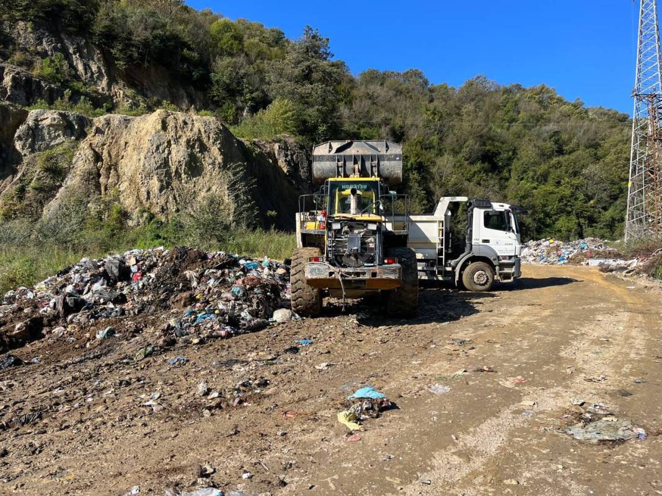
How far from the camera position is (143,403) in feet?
14.2

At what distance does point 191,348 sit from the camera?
6.23 meters

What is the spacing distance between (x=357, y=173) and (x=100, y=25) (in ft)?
63.5

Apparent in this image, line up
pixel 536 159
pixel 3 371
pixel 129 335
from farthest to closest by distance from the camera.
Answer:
pixel 536 159 > pixel 129 335 > pixel 3 371

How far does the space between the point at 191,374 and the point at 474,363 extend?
348 cm

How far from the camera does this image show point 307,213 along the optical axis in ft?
31.7

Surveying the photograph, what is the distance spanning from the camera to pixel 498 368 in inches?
203

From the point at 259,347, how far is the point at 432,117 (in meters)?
40.5

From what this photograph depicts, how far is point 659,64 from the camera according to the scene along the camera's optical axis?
2428 cm

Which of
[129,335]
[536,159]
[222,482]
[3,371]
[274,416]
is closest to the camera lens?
[222,482]

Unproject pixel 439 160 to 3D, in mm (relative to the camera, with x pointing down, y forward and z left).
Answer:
(-7585, 37000, -9441)

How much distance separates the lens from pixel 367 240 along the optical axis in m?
7.19

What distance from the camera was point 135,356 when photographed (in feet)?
19.6

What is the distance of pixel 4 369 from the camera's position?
5867 millimetres

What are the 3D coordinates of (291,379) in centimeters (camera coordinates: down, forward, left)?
(150, 485, 45)

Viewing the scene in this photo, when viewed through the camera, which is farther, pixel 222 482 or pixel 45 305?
pixel 45 305

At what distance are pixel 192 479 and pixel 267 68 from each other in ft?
104

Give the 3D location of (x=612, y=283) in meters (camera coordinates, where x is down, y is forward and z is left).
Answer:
(1.14, 13.52, -8.93)

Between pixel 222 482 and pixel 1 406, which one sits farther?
pixel 1 406

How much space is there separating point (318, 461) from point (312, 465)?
66mm

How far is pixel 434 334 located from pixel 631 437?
345 centimetres

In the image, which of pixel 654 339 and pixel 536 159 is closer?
pixel 654 339

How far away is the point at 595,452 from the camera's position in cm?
324
